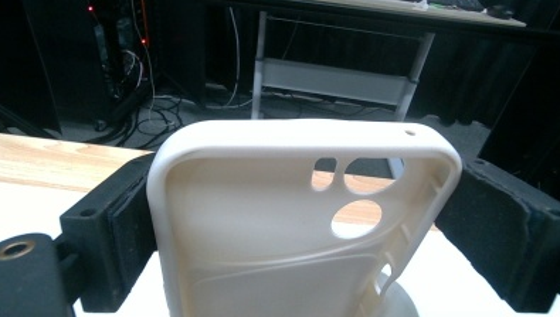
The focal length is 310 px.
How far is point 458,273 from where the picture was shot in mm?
257

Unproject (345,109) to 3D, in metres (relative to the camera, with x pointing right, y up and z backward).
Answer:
(0.427, 0.320, -2.026)

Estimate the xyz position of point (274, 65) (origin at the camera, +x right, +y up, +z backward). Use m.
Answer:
(-0.029, 0.470, -1.559)

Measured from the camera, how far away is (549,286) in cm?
7.0

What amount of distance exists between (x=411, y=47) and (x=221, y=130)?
5.346ft

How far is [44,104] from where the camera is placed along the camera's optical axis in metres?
1.238

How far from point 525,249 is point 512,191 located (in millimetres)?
13

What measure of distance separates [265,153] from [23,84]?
1.513 meters

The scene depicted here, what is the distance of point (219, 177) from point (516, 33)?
106.4cm

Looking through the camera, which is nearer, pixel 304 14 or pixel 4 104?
pixel 304 14

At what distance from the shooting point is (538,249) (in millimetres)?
67

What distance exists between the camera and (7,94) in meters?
1.193

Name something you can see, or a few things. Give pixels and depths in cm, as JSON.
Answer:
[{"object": "cream phone case", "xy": [297, 228], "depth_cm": 8.9}]

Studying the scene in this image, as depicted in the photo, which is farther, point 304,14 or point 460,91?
point 460,91

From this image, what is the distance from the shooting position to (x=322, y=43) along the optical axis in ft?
5.021

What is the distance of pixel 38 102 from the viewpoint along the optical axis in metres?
1.229

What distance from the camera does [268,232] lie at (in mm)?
88
